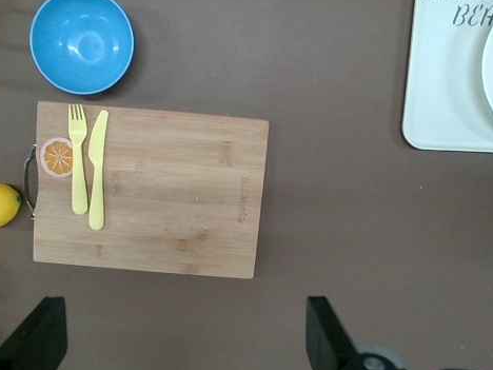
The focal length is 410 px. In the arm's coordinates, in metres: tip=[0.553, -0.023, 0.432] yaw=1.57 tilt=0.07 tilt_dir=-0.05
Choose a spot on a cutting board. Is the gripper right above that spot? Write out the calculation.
Cutting board: at (182, 172)
Where the gripper would land: (207, 148)
Gap right in the picture ≈ -0.035 m
Gap up in the picture ≈ -0.035 m
Picture right, in the arm's axes = (cos(yaw), sin(yaw)) = (cos(1.57), sin(1.57)) = (0.001, 1.000)
Picture up, in the arm's axes = (-sin(yaw), cos(yaw)) = (-1.000, 0.001)
Move = gap right * picture right + gap up * picture up = -0.035 * (0.001, 1.000) + (-0.035) * (-1.000, 0.001) = (0.035, -0.035) m
New position = tip + move = (0.553, -0.023) + (0.035, -0.035) = (0.588, -0.058) m
Length of the move = sqrt(0.035^2 + (-0.035)^2) = 0.049 m
Lined up (within 0.02 m)? 0.049 >= 0.02, so no
